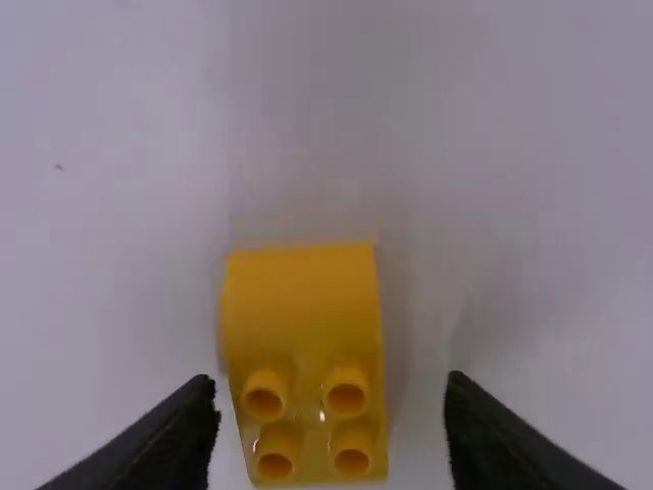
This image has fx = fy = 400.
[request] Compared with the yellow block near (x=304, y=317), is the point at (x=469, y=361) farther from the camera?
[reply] Yes
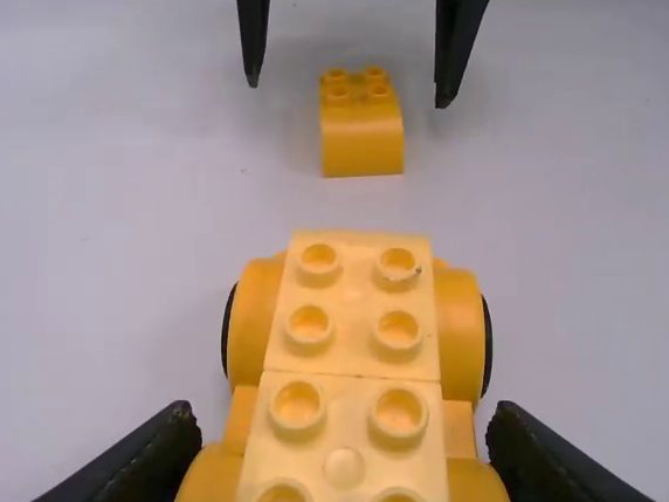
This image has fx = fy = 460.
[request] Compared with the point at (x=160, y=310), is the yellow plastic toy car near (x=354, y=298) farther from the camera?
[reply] No
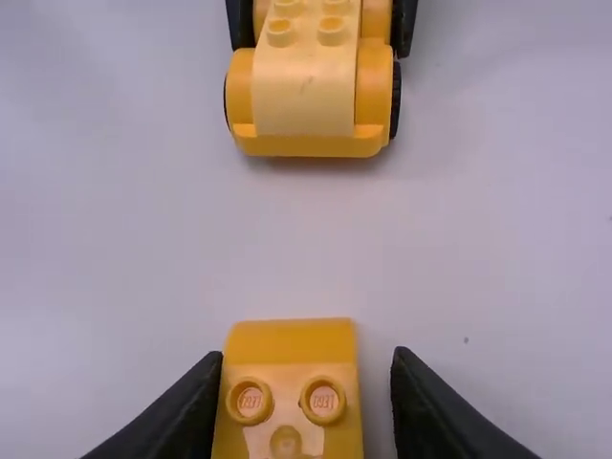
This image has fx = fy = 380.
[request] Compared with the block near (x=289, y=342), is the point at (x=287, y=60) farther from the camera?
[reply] Yes
